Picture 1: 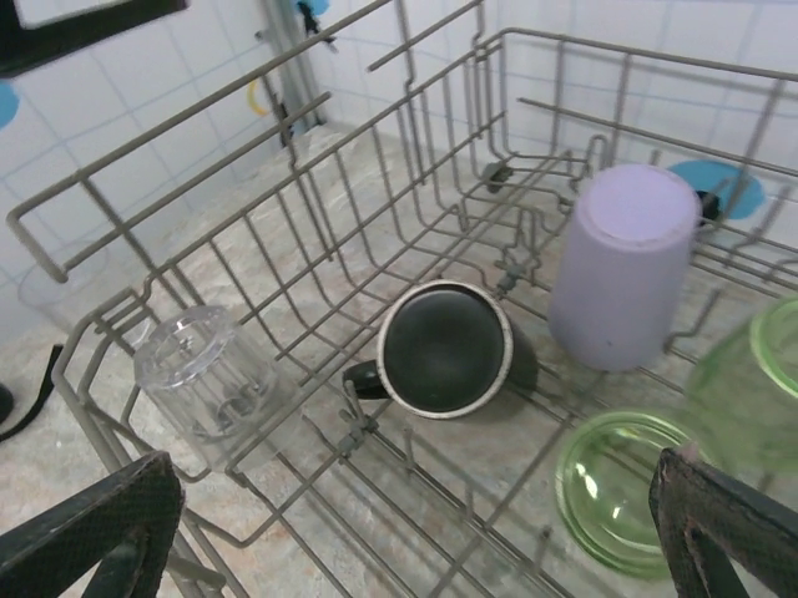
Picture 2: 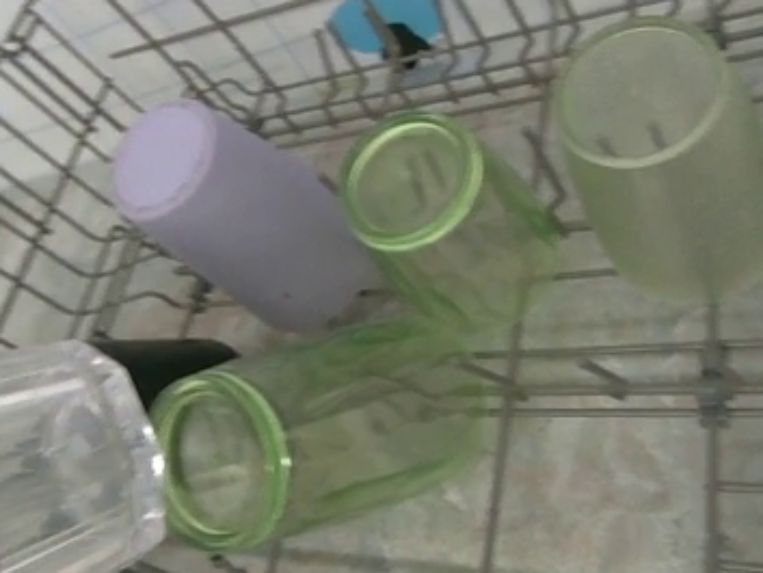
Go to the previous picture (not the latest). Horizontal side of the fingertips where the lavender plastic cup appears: right
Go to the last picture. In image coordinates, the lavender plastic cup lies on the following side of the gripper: left.
